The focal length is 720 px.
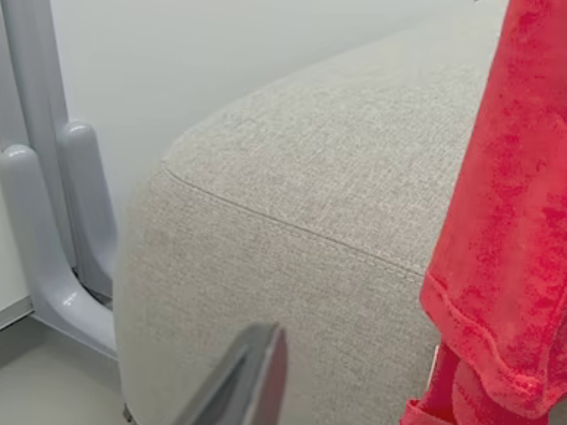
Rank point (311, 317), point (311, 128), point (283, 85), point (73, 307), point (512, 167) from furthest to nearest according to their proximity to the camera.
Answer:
point (73, 307) > point (283, 85) > point (311, 128) > point (311, 317) > point (512, 167)

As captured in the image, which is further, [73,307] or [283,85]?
[73,307]

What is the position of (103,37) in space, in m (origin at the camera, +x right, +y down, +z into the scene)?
(-0.169, -0.168, 0.760)

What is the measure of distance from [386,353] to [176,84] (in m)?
0.543

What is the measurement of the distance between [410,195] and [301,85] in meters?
0.169

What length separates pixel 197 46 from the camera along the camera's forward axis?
0.860 metres

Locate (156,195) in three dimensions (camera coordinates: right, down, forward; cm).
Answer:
(-8.0, -1.0, 49.2)

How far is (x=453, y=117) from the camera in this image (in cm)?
49.0

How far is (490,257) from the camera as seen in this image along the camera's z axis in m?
0.243

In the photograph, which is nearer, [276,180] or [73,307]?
[276,180]

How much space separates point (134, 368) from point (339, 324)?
20.0 cm

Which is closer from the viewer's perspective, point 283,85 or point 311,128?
point 311,128

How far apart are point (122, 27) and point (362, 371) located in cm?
50.7

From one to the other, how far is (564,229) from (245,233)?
25.3cm

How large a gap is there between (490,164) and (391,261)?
0.160 meters

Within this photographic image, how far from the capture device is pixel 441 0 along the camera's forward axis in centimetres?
128.1

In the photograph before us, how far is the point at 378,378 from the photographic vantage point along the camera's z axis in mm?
387

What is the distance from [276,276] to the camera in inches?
16.75

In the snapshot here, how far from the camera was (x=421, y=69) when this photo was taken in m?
0.563

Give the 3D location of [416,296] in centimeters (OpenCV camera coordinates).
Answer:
(7.3, 4.5, 38.0)

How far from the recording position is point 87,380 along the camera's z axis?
0.763 metres

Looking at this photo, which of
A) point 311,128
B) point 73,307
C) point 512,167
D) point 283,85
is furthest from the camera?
point 73,307

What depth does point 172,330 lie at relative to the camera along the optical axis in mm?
482
